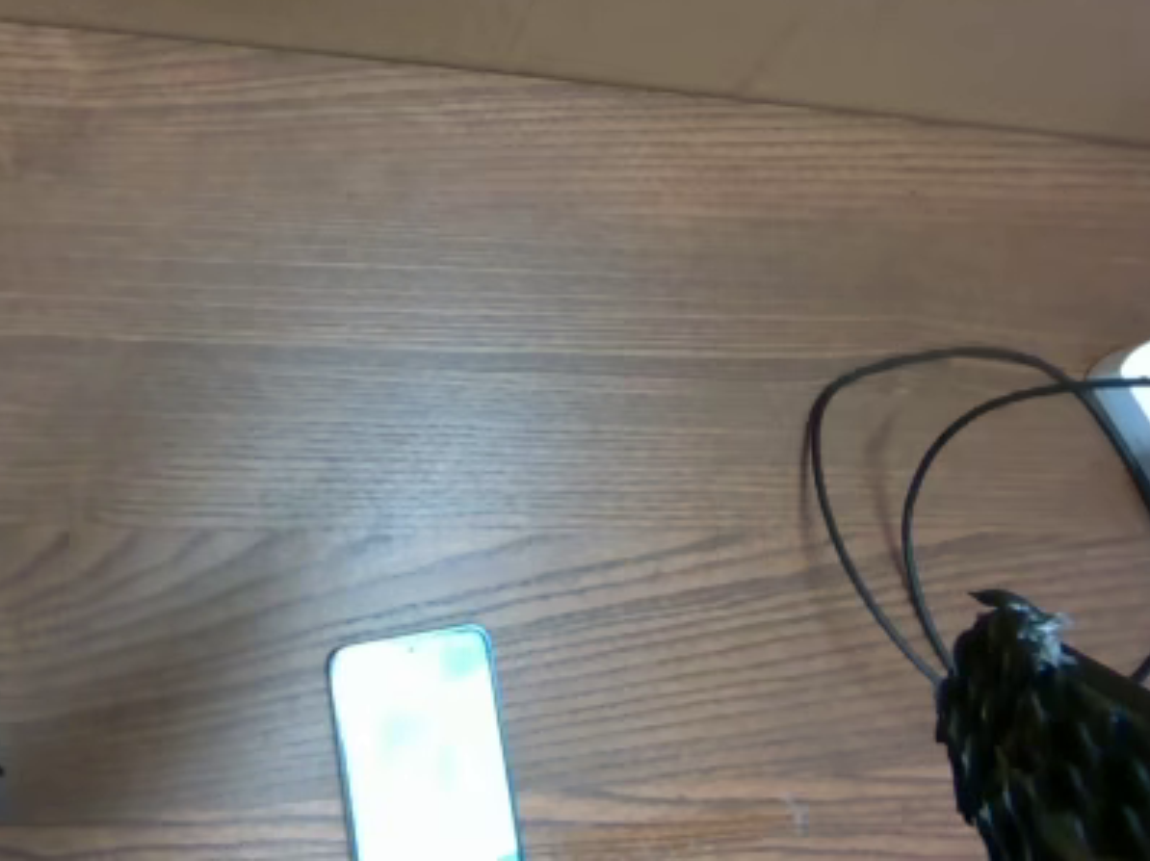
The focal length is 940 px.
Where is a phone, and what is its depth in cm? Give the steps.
Position in the image: (429, 801)
Edge pixels: (342, 763), (500, 741)
Size in pixels = √((500 − 342)² + (763 − 741)²) = 160 px
Real size ≈ 7.3 cm
Depth = focal length × real size / size in pixels = 940 × 7.3 / 160 = 42.9 cm
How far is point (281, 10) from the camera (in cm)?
47.6
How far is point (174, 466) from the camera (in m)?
0.441
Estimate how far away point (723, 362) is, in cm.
51.8
